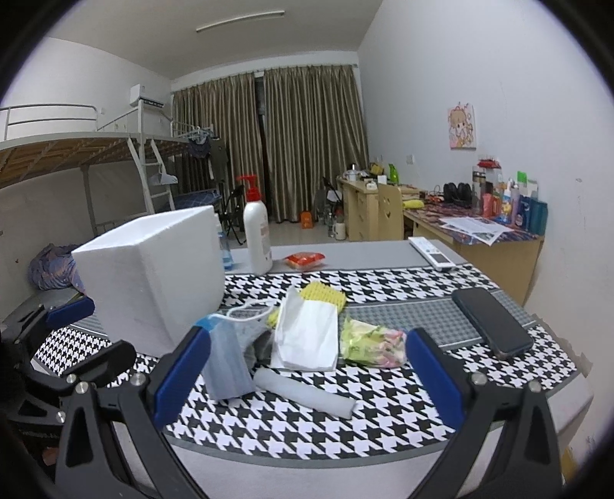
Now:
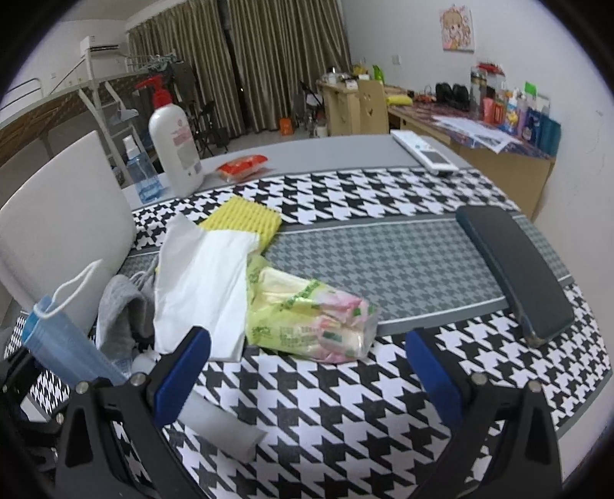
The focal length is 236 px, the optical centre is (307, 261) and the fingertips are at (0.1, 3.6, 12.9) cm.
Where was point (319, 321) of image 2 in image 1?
[382, 344]
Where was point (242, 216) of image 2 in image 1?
[323, 293]
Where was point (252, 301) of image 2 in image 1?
[346, 336]
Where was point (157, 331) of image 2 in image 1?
[280, 352]
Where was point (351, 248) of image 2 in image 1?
[389, 316]
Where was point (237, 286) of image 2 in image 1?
[329, 331]
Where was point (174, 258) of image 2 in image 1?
[290, 312]
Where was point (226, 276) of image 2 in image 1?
[322, 326]
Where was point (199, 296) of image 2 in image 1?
[307, 335]
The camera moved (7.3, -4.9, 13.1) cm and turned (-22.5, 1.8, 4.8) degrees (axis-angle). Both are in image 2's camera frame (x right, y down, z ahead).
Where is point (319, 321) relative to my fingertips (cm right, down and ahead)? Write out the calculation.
Same point in image 1: (382, 344)
Lens distortion: too large to triangulate
Depth by eye ≈ 12.6 cm
Right of the camera = (x - centre x) * depth / focal length = (319 - 307) * 12.6 / 236 = 0.6 cm
Down from the camera = (y - centre y) * depth / focal length = (321 - 261) * 12.6 / 236 = 3.2 cm
From the fingertips = (right, down, depth) - fingertips = (0.6, 3.2, 12.6) - (0.1, 3.6, 12.9) = (0.5, -0.4, -0.3) cm
Between the fingers? yes
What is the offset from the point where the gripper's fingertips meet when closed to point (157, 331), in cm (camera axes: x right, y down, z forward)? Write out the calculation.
Same point in image 1: (280, 352)
Lens distortion: too large to triangulate
Depth by eye ≈ 13.6 cm
Right of the camera ≈ -10.6 cm
Down from the camera ≈ 4.9 cm
From the fingertips = (right, down, depth) - fingertips = (-10.6, 4.9, 13.6) - (0.1, 3.6, 12.9) = (-10.7, 1.3, 0.7) cm
Between the fingers? no
